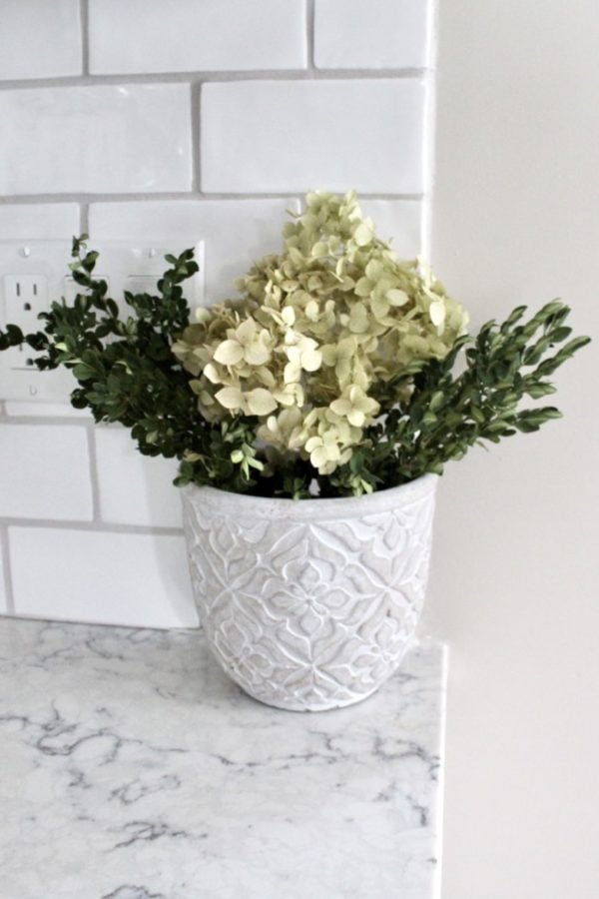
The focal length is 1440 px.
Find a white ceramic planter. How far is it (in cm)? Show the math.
Position in the image: (309, 588)
Opposite edges: (196, 598), (425, 578)
Span in pixels = sqrt((425 - 196)^2 + (598 - 578)^2) = 230 px
True span: about 15.3 cm
Distance = focal length * true span / span in pixels = 1440 * 15.3 / 230 = 95.8 cm
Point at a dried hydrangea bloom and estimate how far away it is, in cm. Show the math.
Position in the image: (318, 334)
Opposite edges: (209, 420), (418, 260)
Span in pixels = sqrt((418 - 209)^2 + (420 - 260)^2) = 263 px
True span: about 17.1 cm
Distance = focal length * true span / span in pixels = 1440 * 17.1 / 263 = 93.6 cm
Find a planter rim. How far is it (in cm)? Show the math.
Position in the image: (310, 504)
Opposite edges: (185, 500), (432, 492)
Span in pixels = sqrt((432 - 185)^2 + (500 - 492)^2) = 247 px
True span: about 16.0 cm
Distance = focal length * true span / span in pixels = 1440 * 16.0 / 247 = 93.3 cm
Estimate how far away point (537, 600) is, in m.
1.109
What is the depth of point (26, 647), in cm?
113.0
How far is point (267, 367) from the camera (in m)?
0.914
